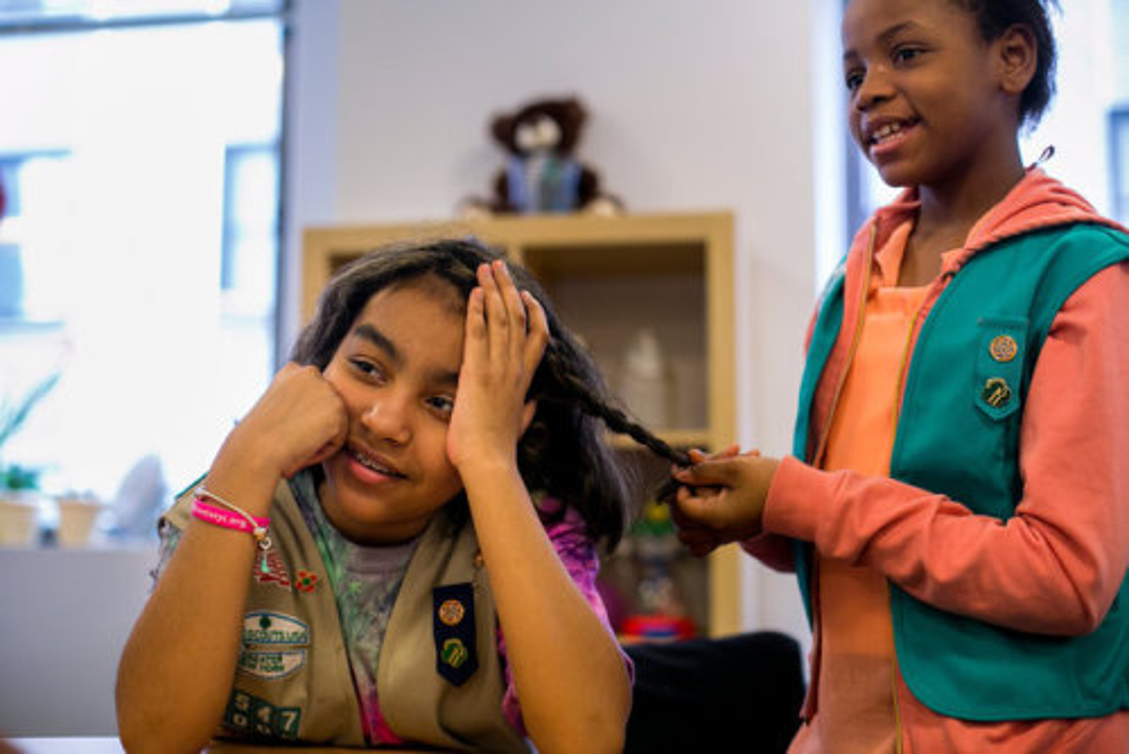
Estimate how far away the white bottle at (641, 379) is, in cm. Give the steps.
Endpoints: (650, 328), (650, 429)
Real span ≈ 27.5 cm
Span in pixels = 429 − 328 = 101 px
Focal length ≈ 1120 px
Distance from the camera = focal length × real span / span in pixels = 1120 × 27.5 / 101 = 305.0 cm
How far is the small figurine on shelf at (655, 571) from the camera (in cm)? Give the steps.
Endpoints: (649, 502), (679, 639)
Real span ≈ 38.0 cm
Span in pixels = √((679 − 649)² + (639 − 502)²) = 140 px
Distance from the camera = focal length × real span / span in pixels = 1120 × 38.0 / 140 = 304.0 cm
